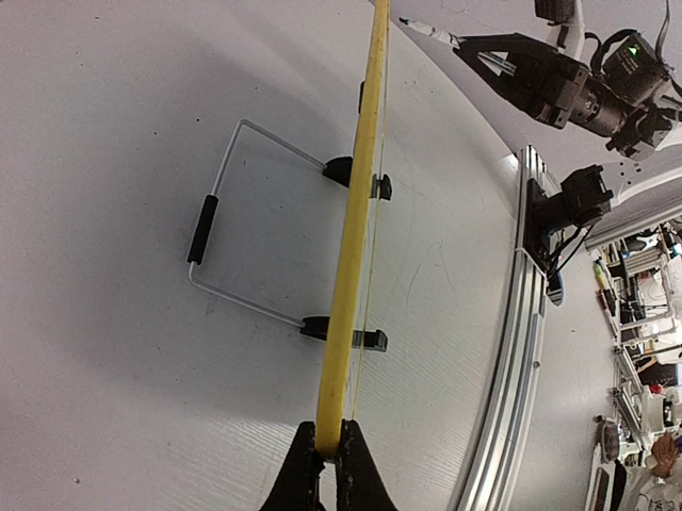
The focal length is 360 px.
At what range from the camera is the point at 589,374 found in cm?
56.7

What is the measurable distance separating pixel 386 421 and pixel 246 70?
372mm

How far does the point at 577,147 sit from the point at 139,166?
787 millimetres

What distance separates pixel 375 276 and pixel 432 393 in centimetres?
13.3

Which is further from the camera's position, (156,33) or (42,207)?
(156,33)

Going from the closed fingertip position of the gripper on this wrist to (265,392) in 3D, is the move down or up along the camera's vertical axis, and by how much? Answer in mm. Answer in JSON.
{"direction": "down", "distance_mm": 54}

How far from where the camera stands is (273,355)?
26.3cm

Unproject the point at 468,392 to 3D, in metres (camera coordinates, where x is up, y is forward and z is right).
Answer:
(-0.161, 0.366, 0.153)

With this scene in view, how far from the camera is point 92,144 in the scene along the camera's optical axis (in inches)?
9.19

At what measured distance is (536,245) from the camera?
21.40 inches

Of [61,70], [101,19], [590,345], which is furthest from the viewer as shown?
[590,345]

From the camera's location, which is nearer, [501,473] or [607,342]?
[501,473]

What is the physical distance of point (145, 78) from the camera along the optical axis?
0.277 metres

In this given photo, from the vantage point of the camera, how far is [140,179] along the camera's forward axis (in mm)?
249

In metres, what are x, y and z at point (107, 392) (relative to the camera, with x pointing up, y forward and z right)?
(-0.092, 0.190, -0.144)

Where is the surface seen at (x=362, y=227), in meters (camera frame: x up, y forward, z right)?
(0.006, 0.093, 0.008)

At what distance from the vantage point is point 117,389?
0.638ft

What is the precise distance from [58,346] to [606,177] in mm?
699

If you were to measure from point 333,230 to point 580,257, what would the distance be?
68.0cm

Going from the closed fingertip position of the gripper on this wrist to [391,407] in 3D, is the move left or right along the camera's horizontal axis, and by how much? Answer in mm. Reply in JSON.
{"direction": "right", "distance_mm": 54}

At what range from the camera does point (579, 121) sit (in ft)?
0.943

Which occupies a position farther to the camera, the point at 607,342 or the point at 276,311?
the point at 607,342

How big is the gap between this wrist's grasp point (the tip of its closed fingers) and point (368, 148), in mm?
83

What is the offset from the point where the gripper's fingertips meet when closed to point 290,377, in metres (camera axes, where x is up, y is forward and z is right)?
(-0.046, 0.171, -0.032)

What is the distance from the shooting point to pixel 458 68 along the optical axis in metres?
0.617

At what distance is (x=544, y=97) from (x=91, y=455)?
0.432 metres

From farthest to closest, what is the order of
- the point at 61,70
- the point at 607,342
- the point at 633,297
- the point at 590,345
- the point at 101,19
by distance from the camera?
the point at 633,297, the point at 607,342, the point at 590,345, the point at 101,19, the point at 61,70
